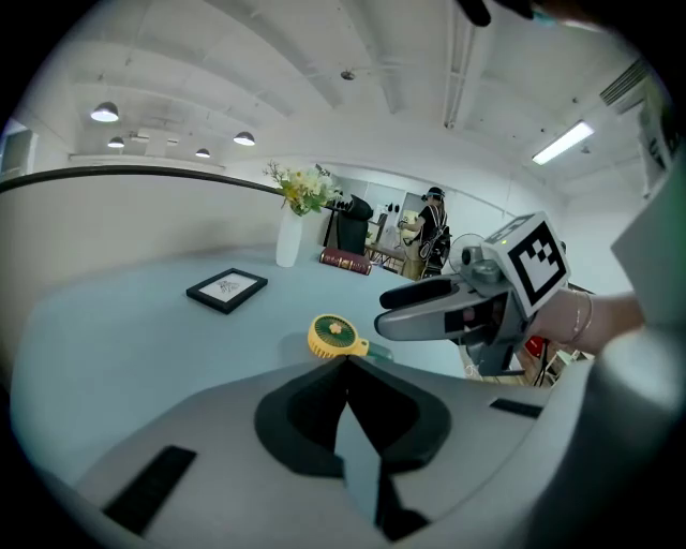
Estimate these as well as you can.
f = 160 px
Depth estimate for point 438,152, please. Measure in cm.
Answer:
Close to 236.8 cm.
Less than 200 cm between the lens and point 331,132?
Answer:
no
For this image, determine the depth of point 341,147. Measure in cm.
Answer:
Point 341,147 sits about 297.0 cm away.
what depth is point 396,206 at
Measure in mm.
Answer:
It's roughly 4159 mm from the lens.
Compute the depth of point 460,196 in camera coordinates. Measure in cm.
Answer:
Around 245.2 cm.
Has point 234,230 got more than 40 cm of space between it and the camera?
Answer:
yes
